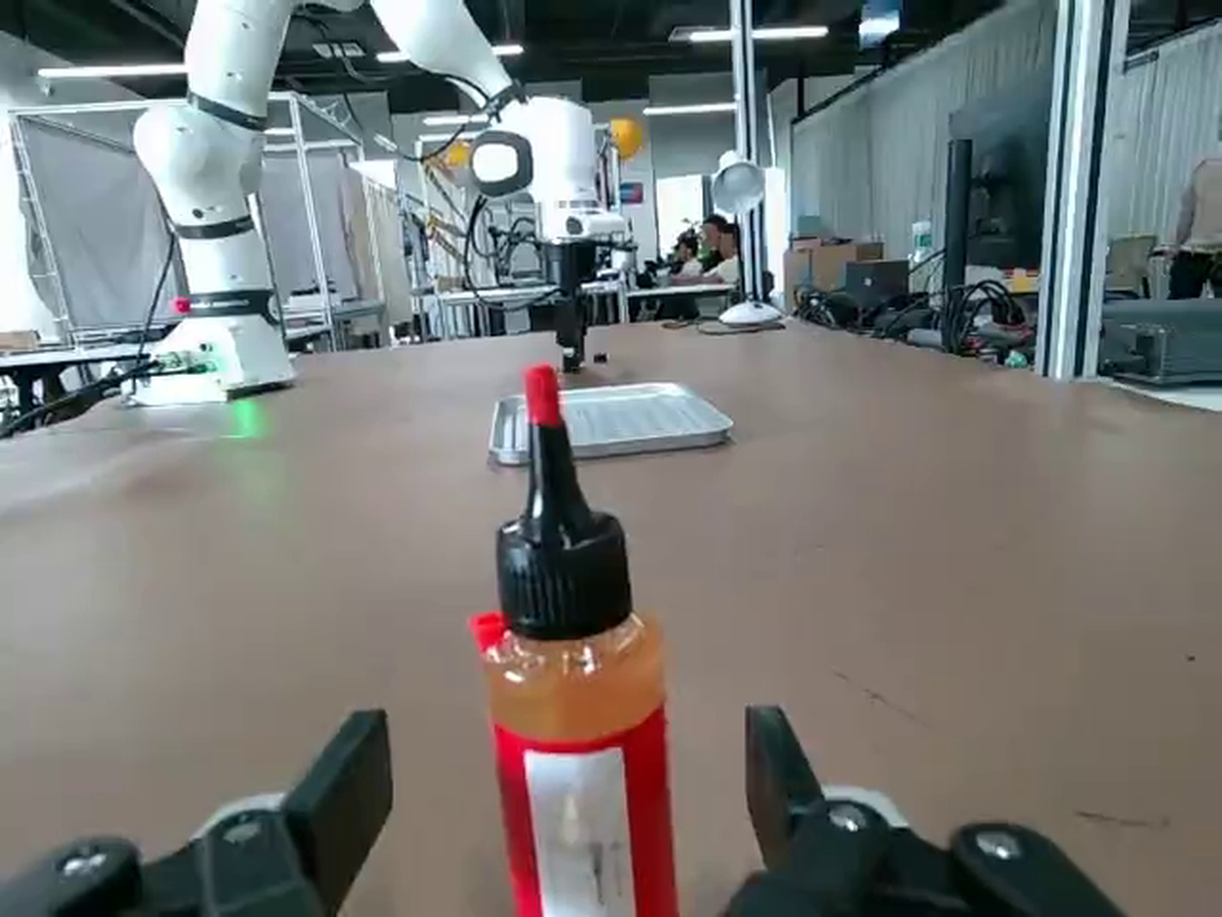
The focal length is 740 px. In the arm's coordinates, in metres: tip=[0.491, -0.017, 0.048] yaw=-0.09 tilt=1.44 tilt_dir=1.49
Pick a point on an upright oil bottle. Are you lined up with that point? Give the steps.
Upright oil bottle: at (575, 726)
Where the gripper would land if lowered straight down: below the picture
Offset right in the picture ≈ 0.004 m
Offset up in the picture ≈ -0.033 m (measured in the arm's xy plane; from this camera angle, the point appears above the landing spot)
Picture right, in the arm's axes = (cos(yaw), sin(yaw)) = (cos(-0.09), sin(-0.09)) = (0.996, -0.090)
Picture up, in the arm's axes = (-sin(yaw), cos(yaw)) = (0.090, 0.996)
Move = offset right × picture right + offset up × picture up = 0.004 × (0.996, -0.090) + (-0.033) × (0.090, 0.996) = (0.001, -0.033) m
Goal = tip + move = (0.491, -0.017) + (0.001, -0.033) = (0.492, -0.050) m
Length of the move = √(0.001² + (-0.033)²) = 0.033 m
Lined up (within 0.02 m)? 0.033 ≥ 0.02, so no
